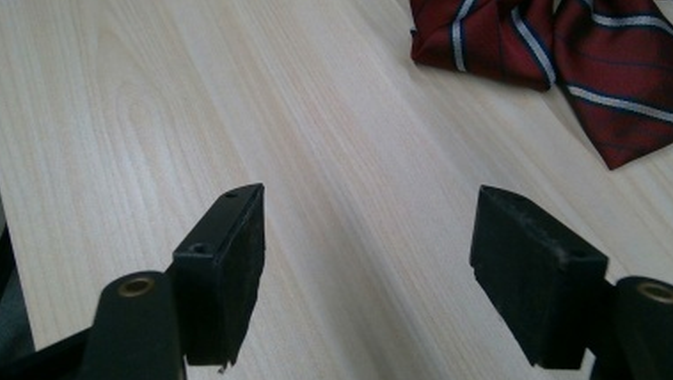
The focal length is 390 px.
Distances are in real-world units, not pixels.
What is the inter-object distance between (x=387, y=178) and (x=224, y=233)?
109 mm

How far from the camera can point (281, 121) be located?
18.4cm

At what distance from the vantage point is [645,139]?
170mm

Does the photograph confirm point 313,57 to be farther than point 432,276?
Yes

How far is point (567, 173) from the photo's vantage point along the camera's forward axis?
0.17m

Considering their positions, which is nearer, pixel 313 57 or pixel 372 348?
pixel 372 348

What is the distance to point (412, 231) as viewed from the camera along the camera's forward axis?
16.7 centimetres

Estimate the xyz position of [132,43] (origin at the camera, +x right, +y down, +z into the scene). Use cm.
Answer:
(-10.8, -7.7, 20.0)

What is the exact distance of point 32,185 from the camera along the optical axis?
17.7 cm

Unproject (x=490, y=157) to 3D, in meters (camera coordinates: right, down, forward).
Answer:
(0.071, -0.015, 0.177)

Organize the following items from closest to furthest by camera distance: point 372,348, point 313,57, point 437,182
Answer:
1. point 372,348
2. point 437,182
3. point 313,57

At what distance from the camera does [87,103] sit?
0.19m

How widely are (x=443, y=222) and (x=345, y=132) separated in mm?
61

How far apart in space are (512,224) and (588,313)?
0.02m

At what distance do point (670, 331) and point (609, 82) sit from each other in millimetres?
153

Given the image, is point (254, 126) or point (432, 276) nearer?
point (432, 276)

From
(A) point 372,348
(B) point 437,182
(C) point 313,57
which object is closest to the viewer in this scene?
(A) point 372,348

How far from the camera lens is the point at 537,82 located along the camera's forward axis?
0.588ft

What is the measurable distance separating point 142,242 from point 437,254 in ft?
0.42

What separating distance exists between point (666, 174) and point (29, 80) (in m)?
0.31

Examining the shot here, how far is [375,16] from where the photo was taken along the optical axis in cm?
20.0

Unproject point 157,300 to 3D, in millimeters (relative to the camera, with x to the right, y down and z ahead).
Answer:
(-30, 19, 64)

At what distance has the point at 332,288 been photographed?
0.528 ft
